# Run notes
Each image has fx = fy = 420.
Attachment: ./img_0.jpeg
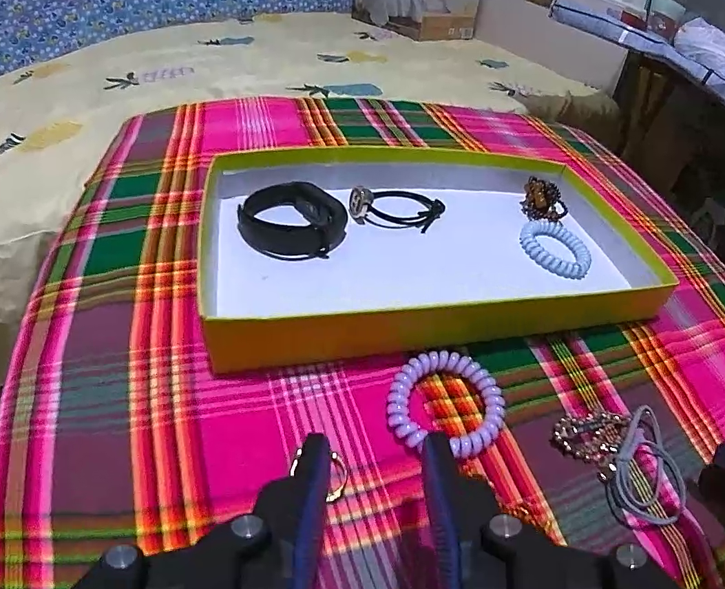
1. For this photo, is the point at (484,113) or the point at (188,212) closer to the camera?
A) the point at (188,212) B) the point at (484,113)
A) the point at (188,212)
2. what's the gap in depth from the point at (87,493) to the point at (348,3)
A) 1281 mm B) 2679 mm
A) 1281 mm
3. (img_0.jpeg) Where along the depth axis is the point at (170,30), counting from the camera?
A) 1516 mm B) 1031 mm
B) 1031 mm
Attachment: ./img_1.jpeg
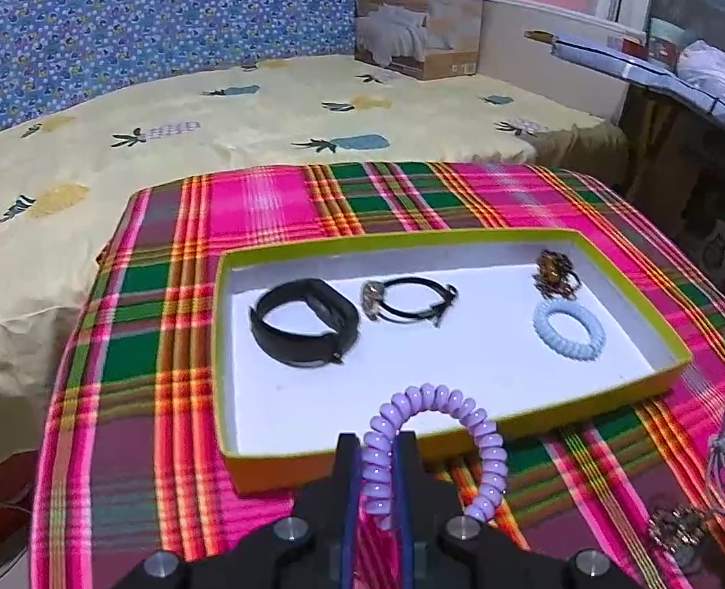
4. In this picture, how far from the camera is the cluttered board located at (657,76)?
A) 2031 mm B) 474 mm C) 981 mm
B) 474 mm
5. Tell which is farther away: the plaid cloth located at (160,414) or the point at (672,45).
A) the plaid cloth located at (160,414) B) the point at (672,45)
B) the point at (672,45)
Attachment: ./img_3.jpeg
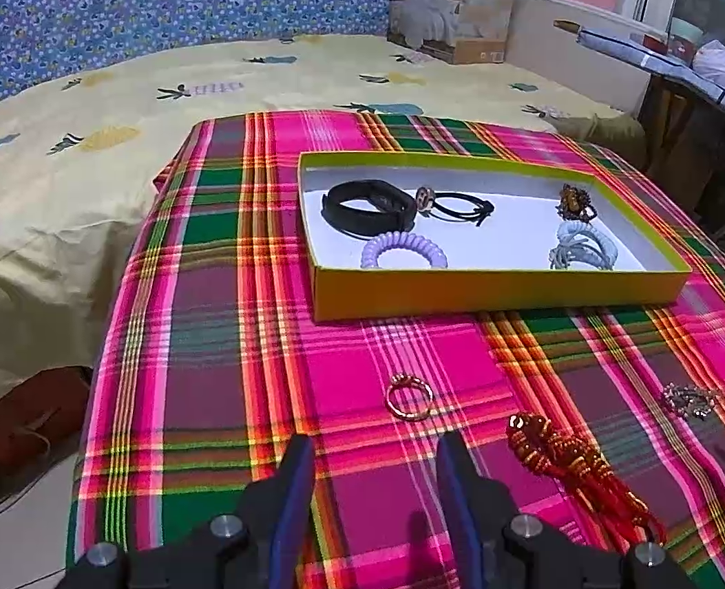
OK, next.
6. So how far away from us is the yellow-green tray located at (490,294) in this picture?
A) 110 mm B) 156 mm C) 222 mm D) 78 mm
C) 222 mm
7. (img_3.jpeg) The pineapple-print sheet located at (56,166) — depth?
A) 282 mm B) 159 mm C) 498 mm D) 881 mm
C) 498 mm
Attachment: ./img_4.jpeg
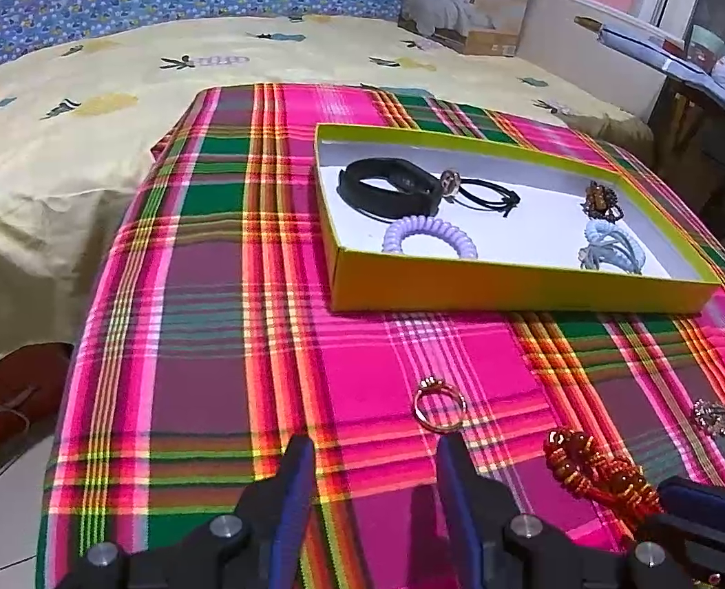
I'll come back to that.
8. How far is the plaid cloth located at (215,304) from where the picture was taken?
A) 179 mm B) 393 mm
A) 179 mm
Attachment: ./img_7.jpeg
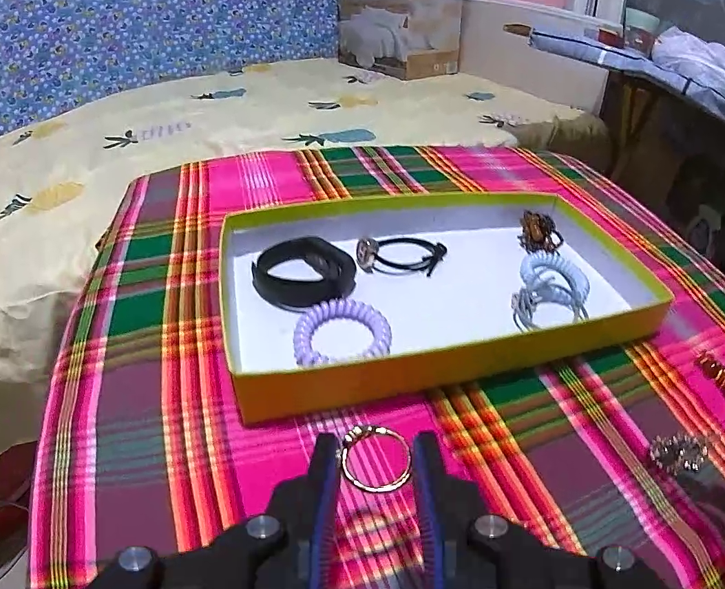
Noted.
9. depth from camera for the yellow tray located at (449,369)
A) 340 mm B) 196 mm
B) 196 mm
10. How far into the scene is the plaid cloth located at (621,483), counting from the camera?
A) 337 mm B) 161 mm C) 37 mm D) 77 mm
B) 161 mm
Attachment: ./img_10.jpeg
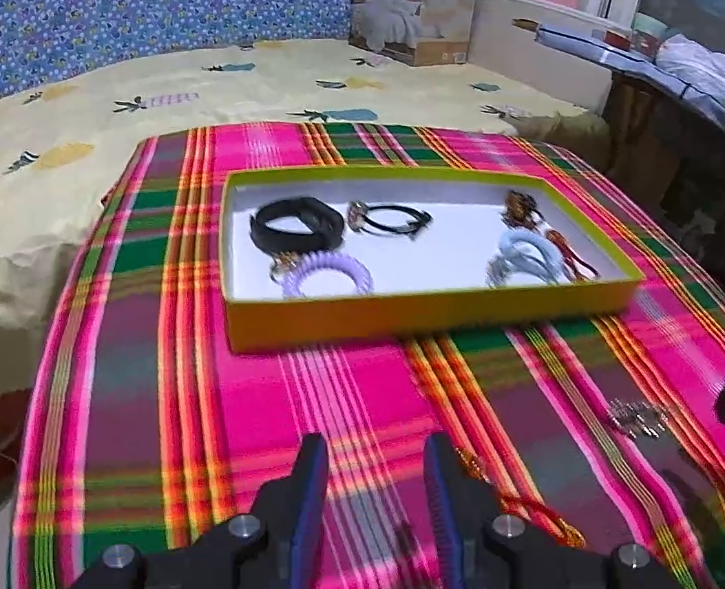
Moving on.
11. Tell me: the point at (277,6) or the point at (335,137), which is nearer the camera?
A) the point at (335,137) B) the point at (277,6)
A) the point at (335,137)
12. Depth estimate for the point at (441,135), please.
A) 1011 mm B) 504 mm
B) 504 mm
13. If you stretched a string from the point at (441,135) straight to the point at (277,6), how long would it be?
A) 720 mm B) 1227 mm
B) 1227 mm
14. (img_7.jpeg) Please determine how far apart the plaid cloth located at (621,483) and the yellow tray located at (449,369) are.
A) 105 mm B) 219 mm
A) 105 mm
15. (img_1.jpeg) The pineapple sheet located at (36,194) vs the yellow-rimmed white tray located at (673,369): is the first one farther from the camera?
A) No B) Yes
B) Yes
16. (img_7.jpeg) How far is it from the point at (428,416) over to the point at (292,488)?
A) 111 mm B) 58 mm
A) 111 mm
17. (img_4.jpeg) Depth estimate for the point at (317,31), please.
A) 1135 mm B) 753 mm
A) 1135 mm
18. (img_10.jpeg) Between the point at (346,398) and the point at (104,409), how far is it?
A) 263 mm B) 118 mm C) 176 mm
B) 118 mm
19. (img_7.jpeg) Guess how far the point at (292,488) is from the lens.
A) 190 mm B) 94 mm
B) 94 mm
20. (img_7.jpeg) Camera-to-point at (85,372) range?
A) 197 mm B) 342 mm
A) 197 mm
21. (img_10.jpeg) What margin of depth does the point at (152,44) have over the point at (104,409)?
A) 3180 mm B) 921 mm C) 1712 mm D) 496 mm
B) 921 mm
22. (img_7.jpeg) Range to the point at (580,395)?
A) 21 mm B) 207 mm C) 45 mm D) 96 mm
B) 207 mm
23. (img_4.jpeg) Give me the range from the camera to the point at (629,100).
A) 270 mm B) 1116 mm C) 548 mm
B) 1116 mm
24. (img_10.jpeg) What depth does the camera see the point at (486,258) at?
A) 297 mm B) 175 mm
A) 297 mm
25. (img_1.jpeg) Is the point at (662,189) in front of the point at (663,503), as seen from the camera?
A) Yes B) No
B) No
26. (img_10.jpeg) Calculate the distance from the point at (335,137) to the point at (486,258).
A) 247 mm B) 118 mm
A) 247 mm
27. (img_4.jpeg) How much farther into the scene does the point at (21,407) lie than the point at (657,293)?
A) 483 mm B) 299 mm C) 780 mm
B) 299 mm
